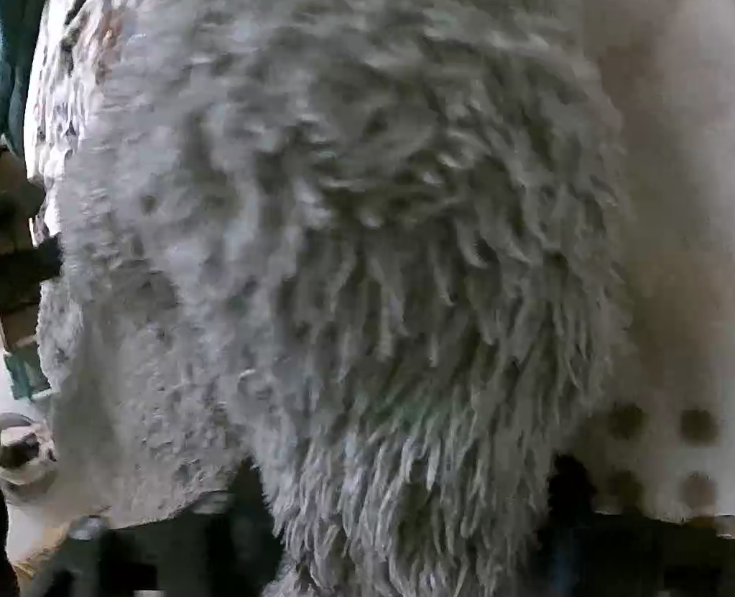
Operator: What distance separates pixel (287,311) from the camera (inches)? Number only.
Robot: 2.8
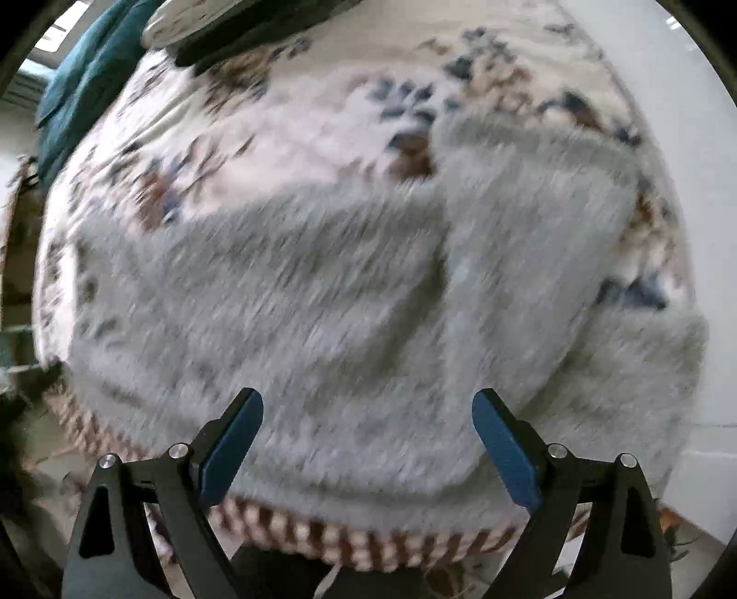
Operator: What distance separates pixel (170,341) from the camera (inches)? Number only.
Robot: 8.8
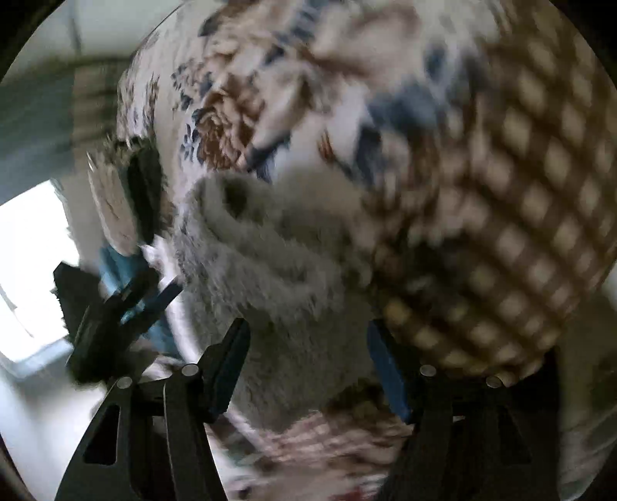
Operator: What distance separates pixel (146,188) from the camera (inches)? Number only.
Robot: 18.4
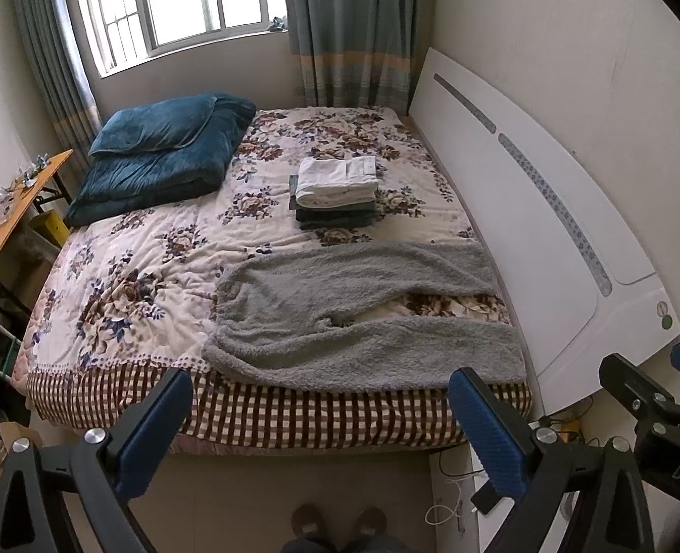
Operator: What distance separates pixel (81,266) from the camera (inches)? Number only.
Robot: 32.3
